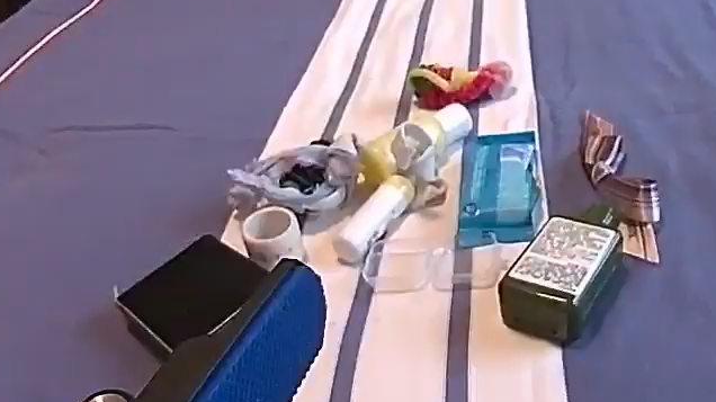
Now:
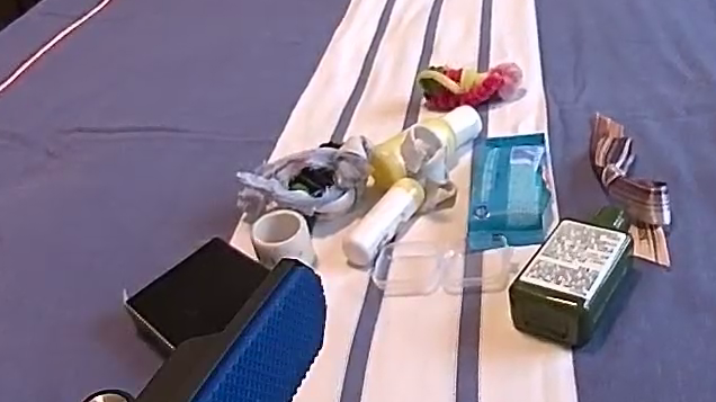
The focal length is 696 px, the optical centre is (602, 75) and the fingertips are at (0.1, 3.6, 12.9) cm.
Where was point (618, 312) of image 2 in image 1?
[607, 309]
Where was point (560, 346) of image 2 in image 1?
[549, 342]
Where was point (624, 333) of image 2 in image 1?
[613, 330]
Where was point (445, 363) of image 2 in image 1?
[435, 360]
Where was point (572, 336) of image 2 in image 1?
[561, 332]
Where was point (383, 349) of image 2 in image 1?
[373, 346]
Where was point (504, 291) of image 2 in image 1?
[494, 287]
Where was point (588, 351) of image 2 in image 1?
[577, 348]
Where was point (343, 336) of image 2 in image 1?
[335, 333]
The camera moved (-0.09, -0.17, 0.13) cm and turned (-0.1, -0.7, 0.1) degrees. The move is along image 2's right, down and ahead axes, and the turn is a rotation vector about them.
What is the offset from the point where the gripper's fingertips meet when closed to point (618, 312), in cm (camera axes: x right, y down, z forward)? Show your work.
In image 1: (607, 309)
Lens distortion: small
With the camera's turn undone = (607, 309) rotated by (0.1, 0.7, -0.1) degrees = (616, 308)
Shift in y = 308 - 312 = -4 px, too small to triangulate
Depth by eye ~ 32.0 cm
Right of the camera ~ 0.8 cm
Down from the camera ~ 11.3 cm
From the fingertips = (right, down, depth) - fingertips = (0.8, 11.3, 32.0) - (0.1, 3.6, 12.9) = (0.7, 7.7, 19.1) cm
If I closed now, would that point be between the fingertips? no
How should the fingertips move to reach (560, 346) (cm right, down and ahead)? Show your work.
In image 1: (549, 342)
Lens distortion: too large to triangulate
Depth by eye ~ 30.1 cm
Right of the camera ~ -1.9 cm
Down from the camera ~ 12.4 cm
From the fingertips = (right, down, depth) - fingertips = (-1.9, 12.4, 30.1) - (0.1, 3.6, 12.9) = (-2.0, 8.8, 17.2) cm
If I closed now, would that point be between the fingertips? no
